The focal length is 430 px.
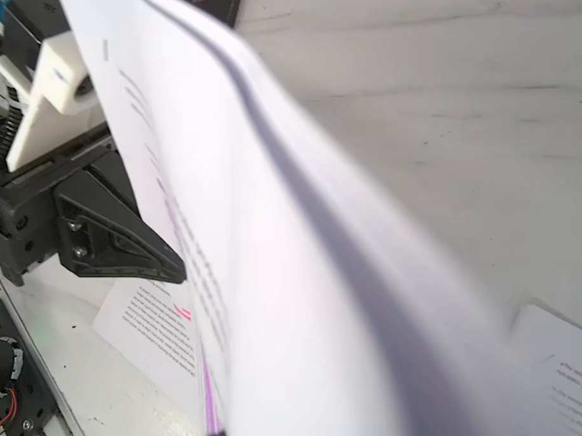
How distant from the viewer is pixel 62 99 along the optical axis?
0.592ft

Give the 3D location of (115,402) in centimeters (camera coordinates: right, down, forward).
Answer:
(-20.2, 19.6, 46.3)

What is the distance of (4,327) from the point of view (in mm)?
532

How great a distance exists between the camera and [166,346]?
0.47 meters

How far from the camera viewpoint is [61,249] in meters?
0.24

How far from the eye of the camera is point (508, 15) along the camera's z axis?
0.49 m

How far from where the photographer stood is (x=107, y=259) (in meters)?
0.24

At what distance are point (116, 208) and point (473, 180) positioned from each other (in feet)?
1.14

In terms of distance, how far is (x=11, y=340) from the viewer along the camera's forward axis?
0.51 metres

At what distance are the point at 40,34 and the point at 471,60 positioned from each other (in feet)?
1.45

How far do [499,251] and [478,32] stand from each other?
0.757 ft

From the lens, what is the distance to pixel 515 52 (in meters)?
0.48

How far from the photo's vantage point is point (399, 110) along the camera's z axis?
0.49m

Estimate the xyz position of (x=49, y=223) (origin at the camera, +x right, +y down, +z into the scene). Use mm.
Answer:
(-138, 3, 226)

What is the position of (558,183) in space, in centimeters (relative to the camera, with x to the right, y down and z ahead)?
(23.3, -2.9, 42.4)

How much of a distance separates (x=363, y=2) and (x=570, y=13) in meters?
0.21

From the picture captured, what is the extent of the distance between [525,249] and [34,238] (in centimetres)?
39.4
